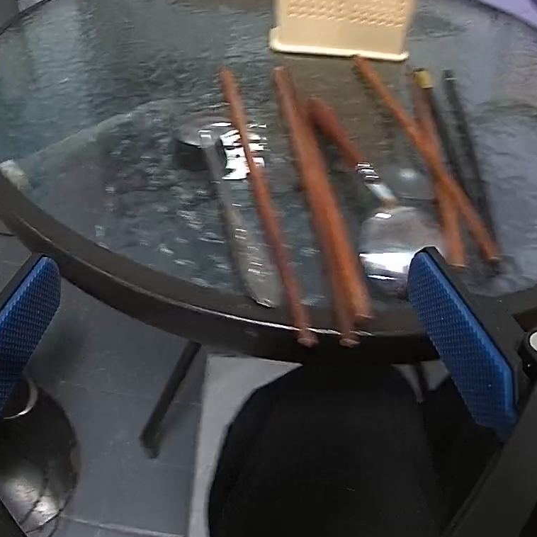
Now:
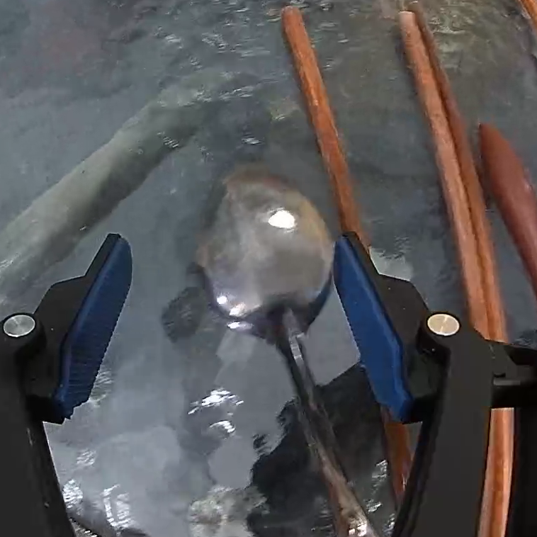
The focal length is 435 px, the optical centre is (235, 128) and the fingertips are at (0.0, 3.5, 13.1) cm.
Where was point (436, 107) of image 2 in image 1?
[286, 96]
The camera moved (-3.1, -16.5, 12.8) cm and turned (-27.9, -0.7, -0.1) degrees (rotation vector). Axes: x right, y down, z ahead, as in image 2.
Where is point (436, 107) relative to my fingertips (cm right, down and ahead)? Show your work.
Match in image 1: (286, 96)
Lens distortion: significant, but it mostly cancels in the depth
Corrected for the turn = (286, 96) rotated by (27.9, 0.7, 0.1) degrees = (301, -145)
Disparity in y = -145 - 107 = -252 px
Pixels from centre = -145 - 128 = -273 px
Depth = (focal length * move down - pixels from centre * move ahead) / disparity = (435 * (-16.5) - (-273) * 12.8) / (-252) = (-7177.5 - (-3494.4)) / (-252) = -3683.1 / (-252) = 14.6 cm
Right of the camera: about 7.3 cm
Down from the camera: about -0.8 cm
Offset = (right, down, depth) - fingertips = (7.3, -0.8, 14.6) - (0.0, 3.5, 13.1) = (7.3, -4.3, 1.5) cm
Between the fingers? no
